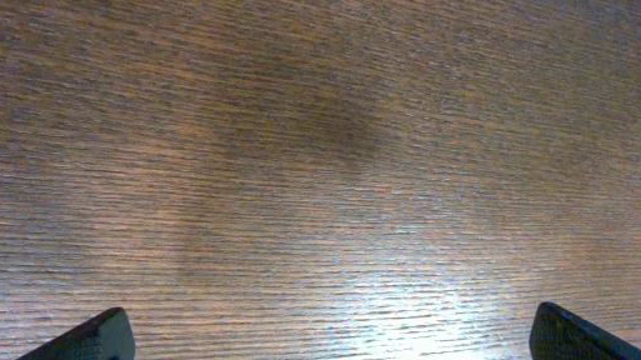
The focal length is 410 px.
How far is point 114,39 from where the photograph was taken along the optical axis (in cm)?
10.2

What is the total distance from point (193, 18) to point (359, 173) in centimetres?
6.2

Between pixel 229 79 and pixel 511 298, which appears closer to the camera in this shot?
pixel 229 79

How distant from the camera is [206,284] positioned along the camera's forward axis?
0.12m

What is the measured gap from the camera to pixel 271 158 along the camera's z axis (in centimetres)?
11.7

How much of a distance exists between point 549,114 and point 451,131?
3.8 centimetres

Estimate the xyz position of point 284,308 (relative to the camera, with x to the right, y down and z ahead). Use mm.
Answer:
(-11, 40, 125)

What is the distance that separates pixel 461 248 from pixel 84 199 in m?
0.12

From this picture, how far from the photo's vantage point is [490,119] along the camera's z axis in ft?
0.43

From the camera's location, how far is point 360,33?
11.6 cm

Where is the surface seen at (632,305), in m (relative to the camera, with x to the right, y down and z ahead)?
(0.131, 0.053, 0.162)

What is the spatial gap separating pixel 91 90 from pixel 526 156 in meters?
0.13

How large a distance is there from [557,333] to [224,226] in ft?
0.28

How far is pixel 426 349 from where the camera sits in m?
0.14

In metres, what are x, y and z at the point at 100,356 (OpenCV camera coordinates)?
(-0.045, 0.036, 0.083)

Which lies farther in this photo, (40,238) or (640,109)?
(640,109)

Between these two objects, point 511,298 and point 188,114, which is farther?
point 511,298

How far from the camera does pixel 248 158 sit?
0.12 m

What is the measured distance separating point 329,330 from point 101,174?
8.1 centimetres

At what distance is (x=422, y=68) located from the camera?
12.3cm

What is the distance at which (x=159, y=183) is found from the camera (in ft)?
0.36
